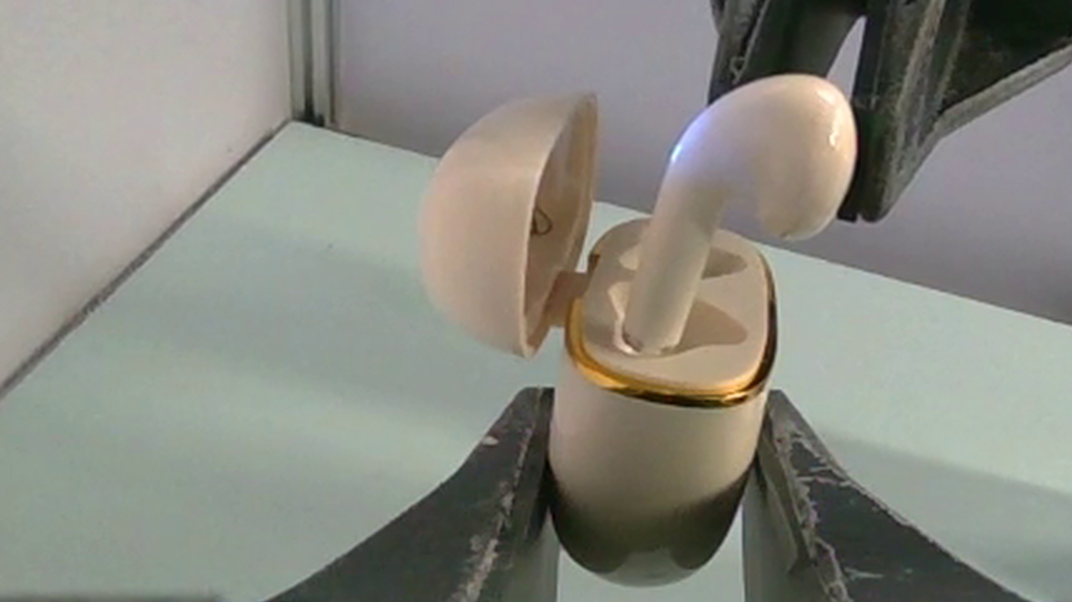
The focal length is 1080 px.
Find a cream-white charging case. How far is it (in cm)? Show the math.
Location: (653, 435)
Edges: (504, 105), (729, 525)
Span in the image = sqrt((729 - 504)^2 + (525 - 105)^2) = 476 px
Physical span ≈ 5.2 cm
Distance from the camera = focal length * physical span / span in the image = 1080 * 5.2 / 476 = 11.8 cm
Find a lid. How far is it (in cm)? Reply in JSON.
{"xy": [506, 206], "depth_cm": 10.6}
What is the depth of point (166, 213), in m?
0.73
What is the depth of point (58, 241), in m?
0.63
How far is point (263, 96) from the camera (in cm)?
82.9
